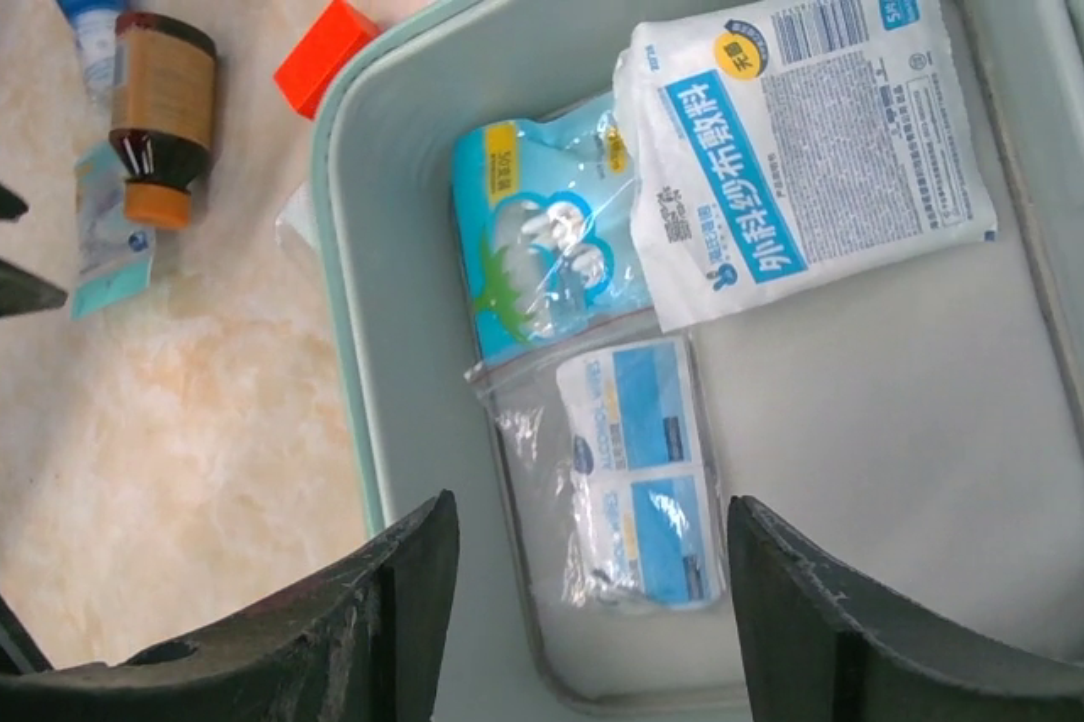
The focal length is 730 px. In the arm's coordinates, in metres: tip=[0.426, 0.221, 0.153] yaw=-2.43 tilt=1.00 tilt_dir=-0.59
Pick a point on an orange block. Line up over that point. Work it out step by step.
Orange block: pixel (339, 34)
Where the gripper would land: (737, 492)
Gap right in the image ~ -0.173 m
Gap up in the image ~ 0.205 m
Image right, in the arm's axes = (cos(yaw), sin(yaw)) = (cos(-2.43), sin(-2.43)) = (-0.757, -0.653)
Image up, in the arm's axes = (-sin(yaw), cos(yaw)) = (0.653, -0.757)
Move = gap right * image right + gap up * image up = -0.173 * (-0.757, -0.653) + 0.205 * (0.653, -0.757) = (0.265, -0.042) m
Target = tip + move = (0.426, 0.221) + (0.265, -0.042) = (0.691, 0.179) m
Distance to move = sqrt(0.265**2 + (-0.042)**2) = 0.268 m
Already lined up (within 0.02 m)? 0.268 >= 0.02, so no
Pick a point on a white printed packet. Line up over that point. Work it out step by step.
White printed packet: pixel (792, 114)
Where the gripper would land: (737, 492)
Gap right in the image ~ 0.028 m
Gap up in the image ~ 0.123 m
Image right, in the arm's axes = (cos(yaw), sin(yaw)) = (cos(-2.43), sin(-2.43)) = (-0.757, -0.653)
Image up, in the arm's axes = (-sin(yaw), cos(yaw)) = (0.653, -0.757)
Move = gap right * image right + gap up * image up = 0.028 * (-0.757, -0.653) + 0.123 * (0.653, -0.757) = (0.059, -0.111) m
Target = tip + move = (0.426, 0.221) + (0.059, -0.111) = (0.485, 0.110) m
Distance to move = sqrt(0.059**2 + (-0.111)**2) = 0.126 m
Already lined up (within 0.02 m)? 0.126 >= 0.02, so no
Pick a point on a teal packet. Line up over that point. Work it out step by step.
Teal packet: pixel (115, 240)
Where the gripper would land: (737, 492)
Gap right in the image ~ -0.342 m
Gap up in the image ~ 0.133 m
Image right, in the arm's axes = (cos(yaw), sin(yaw)) = (cos(-2.43), sin(-2.43)) = (-0.757, -0.653)
Image up, in the arm's axes = (-sin(yaw), cos(yaw)) = (0.653, -0.757)
Move = gap right * image right + gap up * image up = -0.342 * (-0.757, -0.653) + 0.133 * (0.653, -0.757) = (0.346, 0.123) m
Target = tip + move = (0.426, 0.221) + (0.346, 0.123) = (0.772, 0.344) m
Distance to move = sqrt(0.346**2 + 0.123**2) = 0.367 m
Already lined up (within 0.02 m)? 0.367 >= 0.02, so no
